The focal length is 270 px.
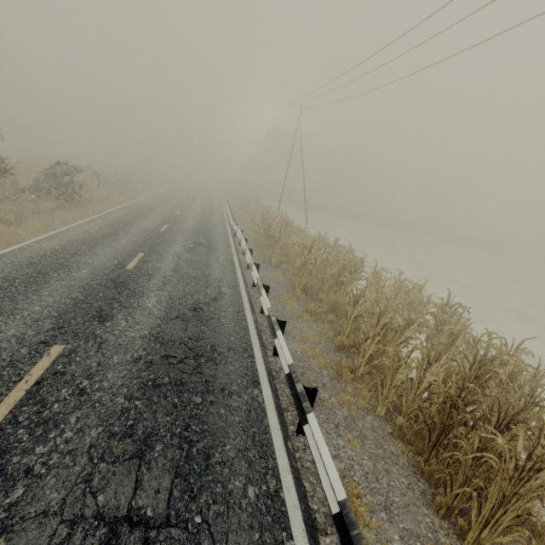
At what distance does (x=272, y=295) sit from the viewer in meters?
9.55

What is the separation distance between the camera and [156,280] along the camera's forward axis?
8.18 m

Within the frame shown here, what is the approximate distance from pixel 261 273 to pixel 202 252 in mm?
2861

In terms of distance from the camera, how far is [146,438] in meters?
3.57

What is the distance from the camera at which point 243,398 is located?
15.2ft

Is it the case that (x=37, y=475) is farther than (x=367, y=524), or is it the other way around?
(x=367, y=524)

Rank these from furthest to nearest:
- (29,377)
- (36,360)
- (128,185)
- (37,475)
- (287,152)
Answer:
(287,152) → (128,185) → (36,360) → (29,377) → (37,475)

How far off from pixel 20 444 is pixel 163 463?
5.38 ft

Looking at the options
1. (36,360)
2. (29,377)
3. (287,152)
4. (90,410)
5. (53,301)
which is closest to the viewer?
(90,410)

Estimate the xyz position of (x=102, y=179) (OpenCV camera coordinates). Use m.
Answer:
(-16.27, -8.93, 26.09)

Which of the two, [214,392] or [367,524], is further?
[214,392]

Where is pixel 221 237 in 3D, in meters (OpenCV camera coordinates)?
(-2.93, -2.04, 15.76)

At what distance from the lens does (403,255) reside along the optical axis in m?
28.6

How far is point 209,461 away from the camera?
348cm

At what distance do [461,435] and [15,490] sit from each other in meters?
5.23

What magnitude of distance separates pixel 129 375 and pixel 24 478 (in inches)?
66.8

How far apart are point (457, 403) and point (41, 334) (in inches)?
278

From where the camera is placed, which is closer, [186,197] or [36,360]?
[36,360]

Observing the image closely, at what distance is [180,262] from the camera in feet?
33.2

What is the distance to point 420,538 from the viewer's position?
3332 millimetres
